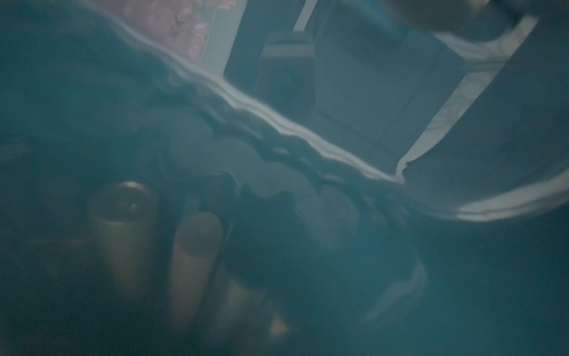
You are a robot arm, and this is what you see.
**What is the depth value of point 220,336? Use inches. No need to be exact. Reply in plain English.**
Point 220,336 is at a depth of 3 inches.

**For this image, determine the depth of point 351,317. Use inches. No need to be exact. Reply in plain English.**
Relative to the camera, point 351,317 sits at a depth of 3 inches.

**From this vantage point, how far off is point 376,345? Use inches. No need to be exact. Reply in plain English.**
The distance between the lens and point 376,345 is 3 inches.

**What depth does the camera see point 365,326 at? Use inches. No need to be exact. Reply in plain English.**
The distance between the camera and point 365,326 comes out to 3 inches.

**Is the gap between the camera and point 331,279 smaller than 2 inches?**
no

